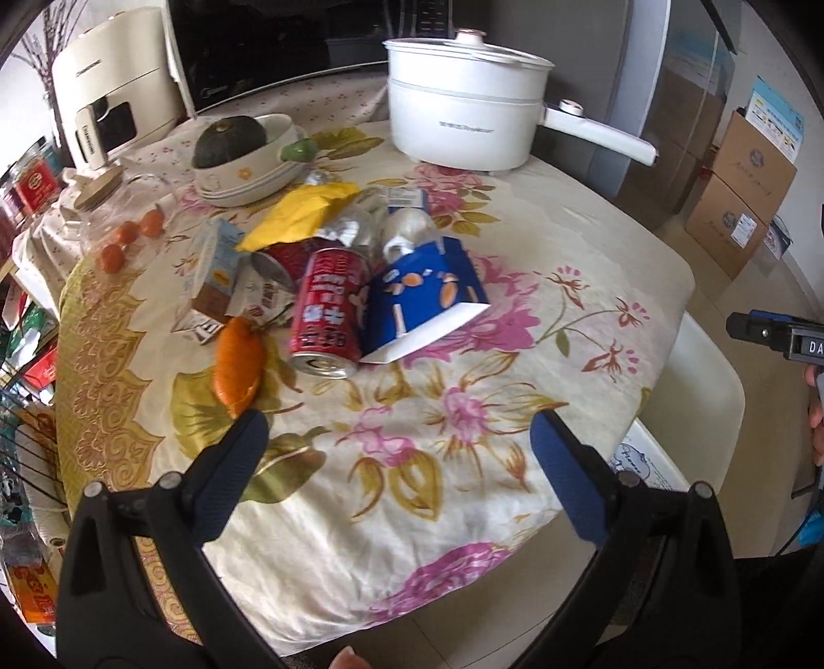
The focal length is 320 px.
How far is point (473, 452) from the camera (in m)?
0.196
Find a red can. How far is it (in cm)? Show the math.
Location: (327, 314)
Edge pixels: (295, 306), (357, 315)
Apparent size = sqrt((357 - 295)^2 + (315 - 306)^2) = 63 px
True size: about 4.3 cm
Distance from the camera = focal length * true size / apparent size = 320 * 4.3 / 63 = 21.8 cm
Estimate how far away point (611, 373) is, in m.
0.218
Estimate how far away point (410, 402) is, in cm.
21.9
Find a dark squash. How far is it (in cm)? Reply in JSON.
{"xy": [243, 151], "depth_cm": 31.2}
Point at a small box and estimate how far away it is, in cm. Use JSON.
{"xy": [217, 267], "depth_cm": 24.1}
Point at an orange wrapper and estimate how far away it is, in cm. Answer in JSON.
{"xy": [238, 367], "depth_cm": 20.5}
